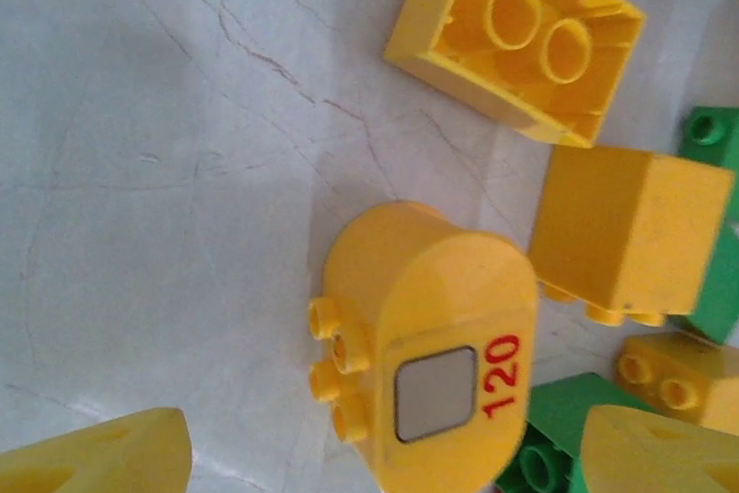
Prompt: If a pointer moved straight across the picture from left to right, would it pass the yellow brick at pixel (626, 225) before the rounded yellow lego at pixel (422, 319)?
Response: no

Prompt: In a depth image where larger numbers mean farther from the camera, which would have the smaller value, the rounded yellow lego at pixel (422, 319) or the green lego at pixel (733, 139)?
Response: the rounded yellow lego

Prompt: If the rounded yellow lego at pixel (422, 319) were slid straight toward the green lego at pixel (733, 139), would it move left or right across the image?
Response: right

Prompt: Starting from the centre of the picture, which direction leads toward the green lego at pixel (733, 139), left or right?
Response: right

